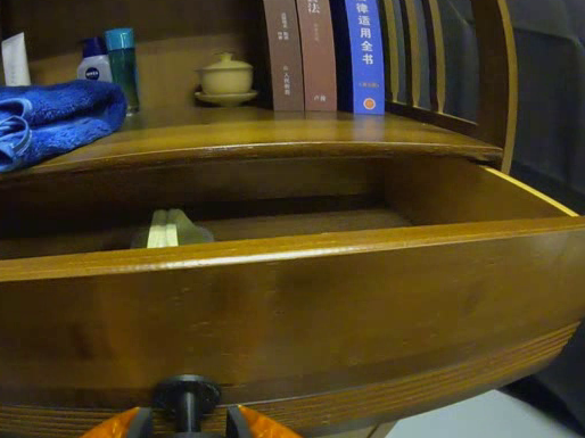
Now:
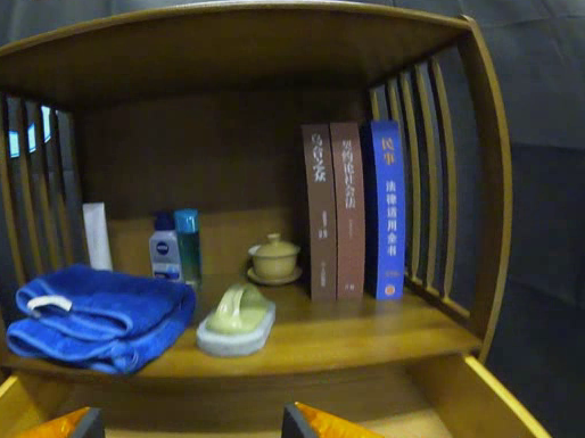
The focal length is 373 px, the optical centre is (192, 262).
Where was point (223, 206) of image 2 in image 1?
[166, 33]
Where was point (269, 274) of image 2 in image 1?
[220, 90]
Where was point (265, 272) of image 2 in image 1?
[216, 88]
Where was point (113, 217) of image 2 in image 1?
[37, 54]
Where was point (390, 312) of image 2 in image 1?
[373, 118]
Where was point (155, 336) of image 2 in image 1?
[66, 128]
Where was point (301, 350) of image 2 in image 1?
[266, 136]
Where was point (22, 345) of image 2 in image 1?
out of view
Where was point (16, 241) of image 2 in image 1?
out of view
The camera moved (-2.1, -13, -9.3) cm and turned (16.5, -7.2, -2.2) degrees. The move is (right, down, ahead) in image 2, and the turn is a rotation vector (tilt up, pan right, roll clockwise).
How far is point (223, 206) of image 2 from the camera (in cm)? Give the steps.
Match in image 1: (166, 33)
Lens distortion: too large to triangulate
Estimated depth ≈ 64.1 cm
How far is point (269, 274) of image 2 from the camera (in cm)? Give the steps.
Match in image 1: (220, 90)
Lens distortion: too large to triangulate
Estimated depth ≈ 56.3 cm
